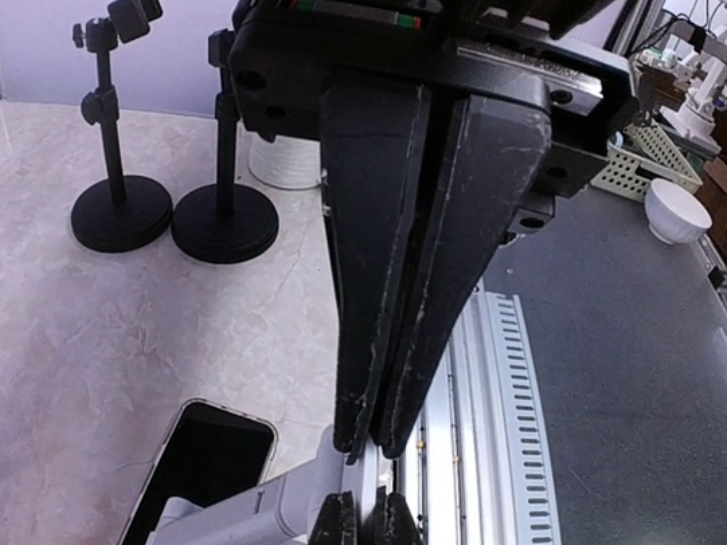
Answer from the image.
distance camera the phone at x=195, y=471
11.3 in.
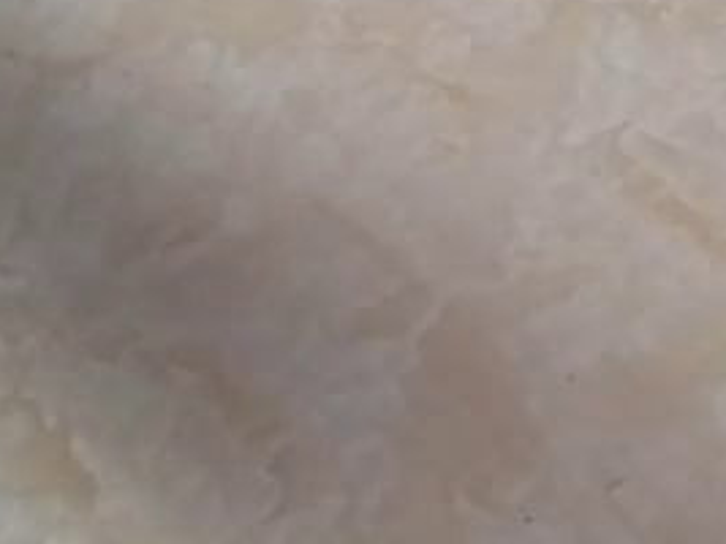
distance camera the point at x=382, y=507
14.8 in.
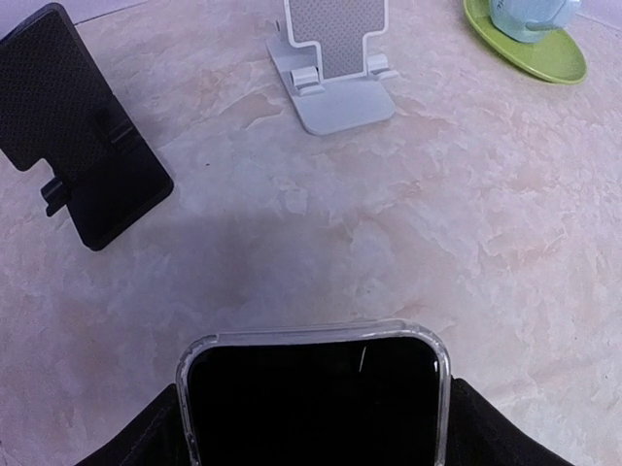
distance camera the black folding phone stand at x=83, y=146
6.1 in.
